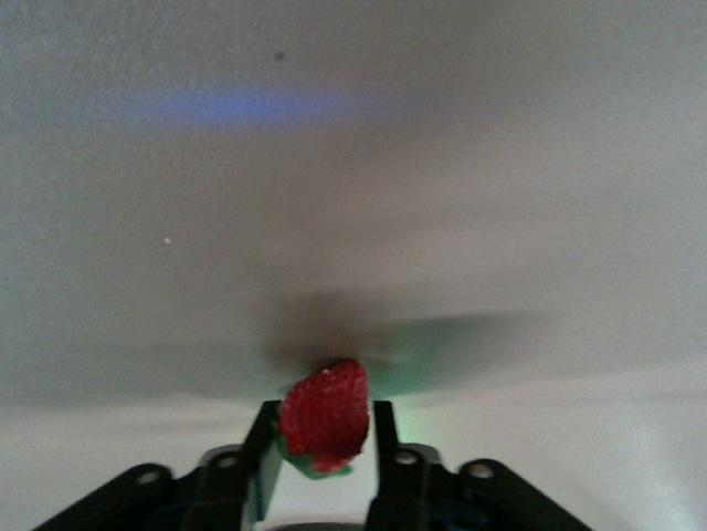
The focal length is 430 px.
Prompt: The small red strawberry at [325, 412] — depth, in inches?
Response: Approx. 5 inches.

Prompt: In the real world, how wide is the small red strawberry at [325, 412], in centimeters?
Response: Approx. 3 centimeters.

